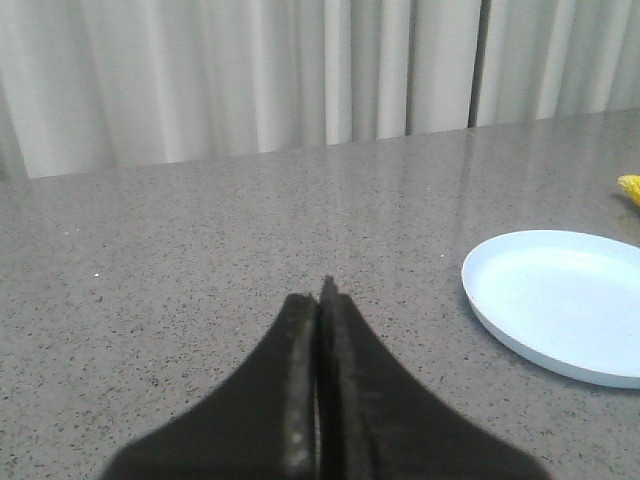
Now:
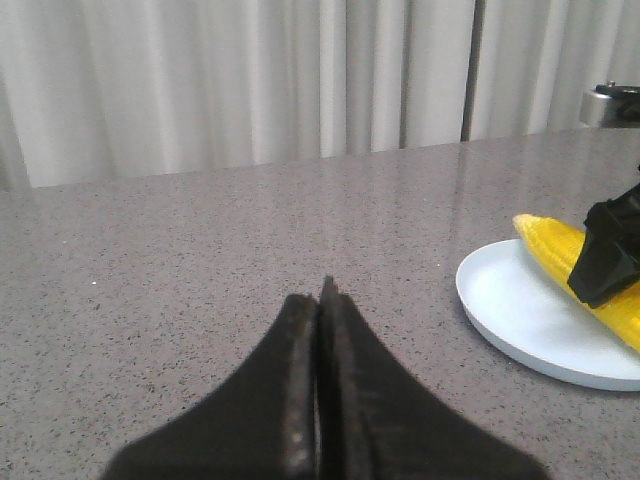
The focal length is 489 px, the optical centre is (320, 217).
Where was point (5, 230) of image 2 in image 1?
[7, 221]
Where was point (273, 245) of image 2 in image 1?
[276, 236]
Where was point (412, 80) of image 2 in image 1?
[416, 66]
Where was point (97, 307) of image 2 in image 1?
[100, 299]
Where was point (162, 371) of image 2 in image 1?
[165, 364]
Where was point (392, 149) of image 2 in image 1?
[397, 136]
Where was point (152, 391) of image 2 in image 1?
[155, 385]
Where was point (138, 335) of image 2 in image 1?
[141, 328]
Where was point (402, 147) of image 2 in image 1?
[407, 134]
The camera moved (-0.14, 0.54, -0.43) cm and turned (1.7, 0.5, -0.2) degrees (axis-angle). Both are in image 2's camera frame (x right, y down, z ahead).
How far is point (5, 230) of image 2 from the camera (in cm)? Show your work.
Same point in image 1: (7, 221)
Lens distortion: small
With the camera's turn undone = (7, 221) rotated by (-1.7, -0.5, 0.2) degrees = (1, 234)
Parallax in x = 1 − 5 = -4 px, too small to triangulate
Depth ≈ 55.9 cm
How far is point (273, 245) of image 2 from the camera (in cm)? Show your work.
Same point in image 1: (276, 236)
Lens distortion: small
With the camera's turn undone = (276, 236) rotated by (-1.7, -0.5, 0.2) degrees = (272, 250)
Parallax in y = 250 − 245 = 5 px, too small to triangulate
Depth ≈ 51.4 cm
